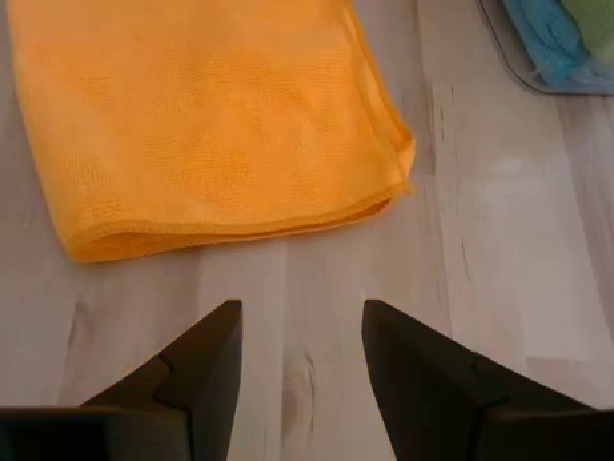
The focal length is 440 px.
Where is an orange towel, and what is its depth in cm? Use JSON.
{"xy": [220, 135], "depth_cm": 22.2}
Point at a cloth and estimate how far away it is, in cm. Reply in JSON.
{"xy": [572, 72], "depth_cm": 29.7}
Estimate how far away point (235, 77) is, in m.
0.236
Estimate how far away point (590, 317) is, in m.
0.258
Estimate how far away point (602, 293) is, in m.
0.267
